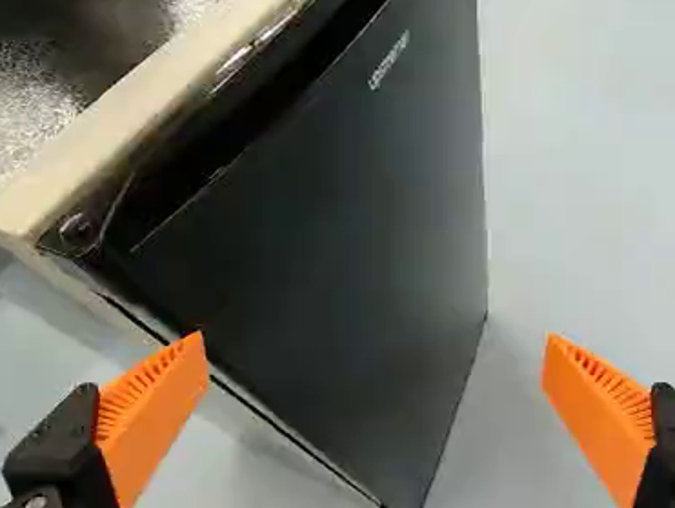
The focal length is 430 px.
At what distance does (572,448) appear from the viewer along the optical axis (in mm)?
739

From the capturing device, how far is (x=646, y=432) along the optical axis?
4.64 inches

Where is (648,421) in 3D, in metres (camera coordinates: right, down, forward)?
(0.093, 0.050, 0.122)

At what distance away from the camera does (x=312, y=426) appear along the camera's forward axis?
1.115 ft

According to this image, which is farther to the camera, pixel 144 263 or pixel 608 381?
pixel 144 263

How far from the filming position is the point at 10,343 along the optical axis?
1.337m

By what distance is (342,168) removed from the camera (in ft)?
0.960

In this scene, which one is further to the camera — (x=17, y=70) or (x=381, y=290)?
(x=381, y=290)

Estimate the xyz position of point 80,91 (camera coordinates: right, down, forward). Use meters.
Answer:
(-0.145, -0.092, 0.260)

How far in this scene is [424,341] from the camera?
0.549 metres

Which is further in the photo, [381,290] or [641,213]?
[641,213]

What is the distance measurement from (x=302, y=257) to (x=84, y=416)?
0.158 metres

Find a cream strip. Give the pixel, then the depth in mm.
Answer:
(188, 57), 245 mm

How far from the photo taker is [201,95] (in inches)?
8.72

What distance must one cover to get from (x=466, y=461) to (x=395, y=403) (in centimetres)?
38.5

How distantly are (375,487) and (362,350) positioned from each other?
219 millimetres

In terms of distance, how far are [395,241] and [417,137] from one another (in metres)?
0.097

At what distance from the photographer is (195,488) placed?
90.2 cm
